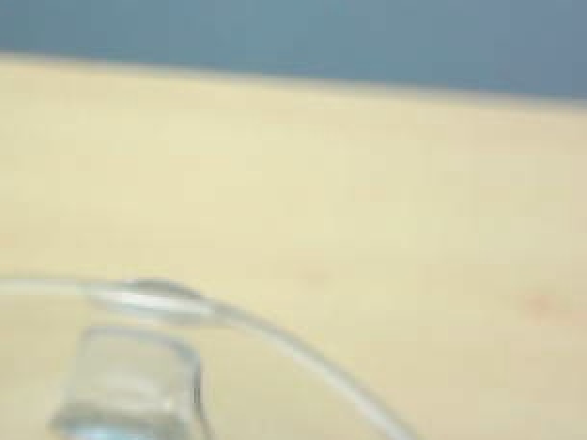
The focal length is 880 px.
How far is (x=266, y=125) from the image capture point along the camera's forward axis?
50.2 cm

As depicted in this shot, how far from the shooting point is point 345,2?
1.675 feet

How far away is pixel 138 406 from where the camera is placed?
0.326 meters

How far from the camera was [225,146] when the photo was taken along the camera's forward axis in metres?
0.477

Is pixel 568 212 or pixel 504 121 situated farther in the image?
pixel 504 121

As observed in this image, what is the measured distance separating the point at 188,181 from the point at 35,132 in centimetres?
9.5

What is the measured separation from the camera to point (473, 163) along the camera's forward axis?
1.592ft

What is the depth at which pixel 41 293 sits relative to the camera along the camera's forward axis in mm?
367

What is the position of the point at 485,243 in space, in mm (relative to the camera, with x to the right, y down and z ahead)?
(88, 10, 426)

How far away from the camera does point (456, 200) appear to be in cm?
45.4

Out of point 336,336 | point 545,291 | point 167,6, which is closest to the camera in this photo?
point 336,336

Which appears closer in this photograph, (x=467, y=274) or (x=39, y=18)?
(x=467, y=274)

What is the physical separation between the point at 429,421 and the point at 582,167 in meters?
0.218

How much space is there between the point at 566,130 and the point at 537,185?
69 millimetres

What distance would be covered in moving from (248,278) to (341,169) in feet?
0.353

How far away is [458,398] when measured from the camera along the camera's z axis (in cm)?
34.1

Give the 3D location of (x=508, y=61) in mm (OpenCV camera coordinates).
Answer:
(124, -93, 530)

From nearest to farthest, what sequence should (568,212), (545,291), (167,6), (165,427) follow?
(165,427), (545,291), (568,212), (167,6)

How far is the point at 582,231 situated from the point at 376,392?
0.519ft

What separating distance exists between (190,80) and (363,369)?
0.255 m

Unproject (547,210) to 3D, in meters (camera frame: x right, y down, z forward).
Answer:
(0.124, -0.005, 0.456)

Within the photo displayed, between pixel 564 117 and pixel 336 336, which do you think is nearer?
pixel 336 336

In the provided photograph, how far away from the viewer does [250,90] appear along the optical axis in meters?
0.534
